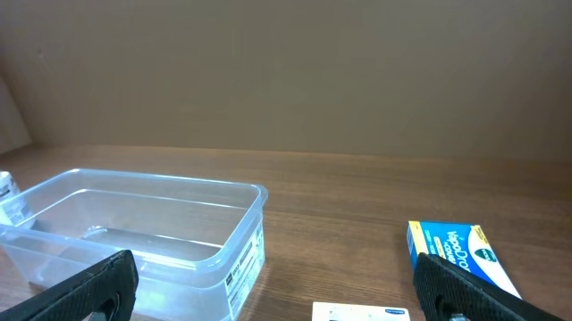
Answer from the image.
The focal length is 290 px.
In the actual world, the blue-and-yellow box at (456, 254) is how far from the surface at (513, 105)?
About 349 millimeters.

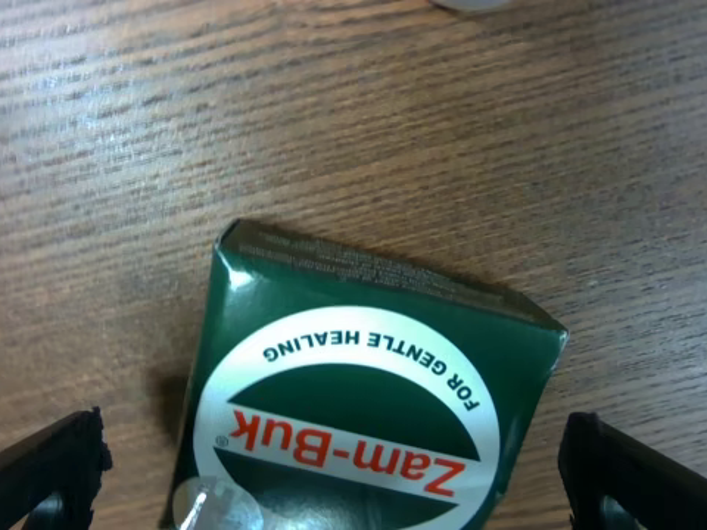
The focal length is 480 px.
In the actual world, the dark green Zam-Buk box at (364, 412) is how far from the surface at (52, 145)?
About 83 millimeters.

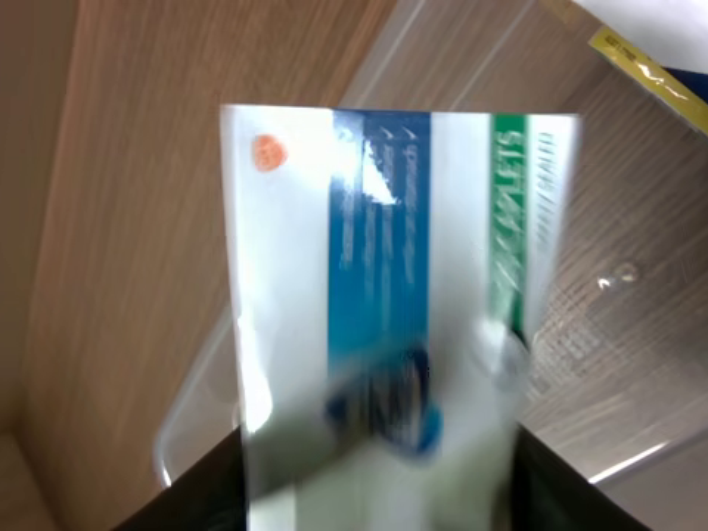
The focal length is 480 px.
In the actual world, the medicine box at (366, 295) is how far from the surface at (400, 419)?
About 19 millimeters.

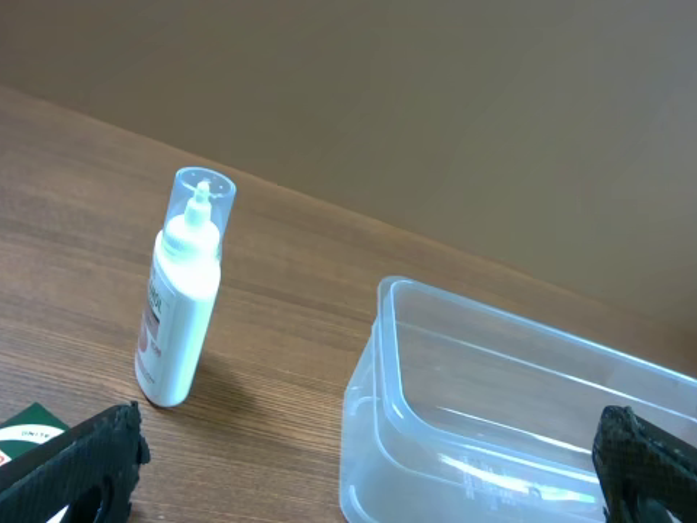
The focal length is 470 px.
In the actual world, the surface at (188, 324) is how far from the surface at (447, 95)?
About 421 millimeters.

